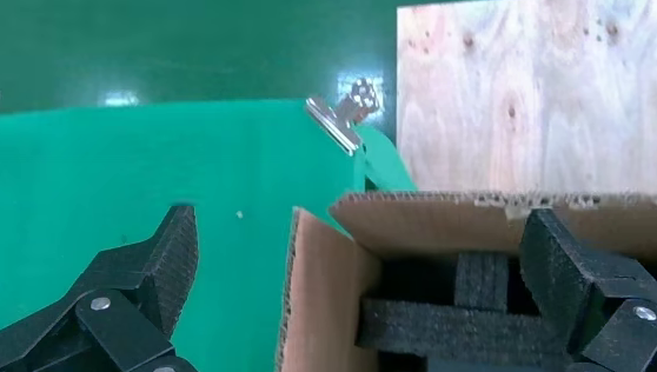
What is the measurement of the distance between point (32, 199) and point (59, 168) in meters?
0.049

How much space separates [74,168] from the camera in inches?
21.76

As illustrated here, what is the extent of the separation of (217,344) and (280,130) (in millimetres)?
212

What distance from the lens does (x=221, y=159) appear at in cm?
51.0

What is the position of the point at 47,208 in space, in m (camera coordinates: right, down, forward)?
(-0.305, 0.025, 0.556)

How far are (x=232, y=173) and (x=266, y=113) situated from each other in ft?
0.224

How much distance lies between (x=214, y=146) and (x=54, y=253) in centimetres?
20.7

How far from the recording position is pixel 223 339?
479 mm

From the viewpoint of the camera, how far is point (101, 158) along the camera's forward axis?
1.791 feet

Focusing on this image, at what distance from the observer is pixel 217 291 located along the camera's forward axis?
1.602 feet

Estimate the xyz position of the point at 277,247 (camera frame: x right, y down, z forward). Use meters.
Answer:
(-0.048, 0.058, 0.481)

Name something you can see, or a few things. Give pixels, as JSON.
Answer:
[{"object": "carton", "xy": [318, 330]}]

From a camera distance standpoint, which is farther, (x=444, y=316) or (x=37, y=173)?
(x=37, y=173)

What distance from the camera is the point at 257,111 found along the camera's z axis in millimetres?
514

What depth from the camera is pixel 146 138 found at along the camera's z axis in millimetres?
538

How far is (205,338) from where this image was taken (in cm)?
48.3
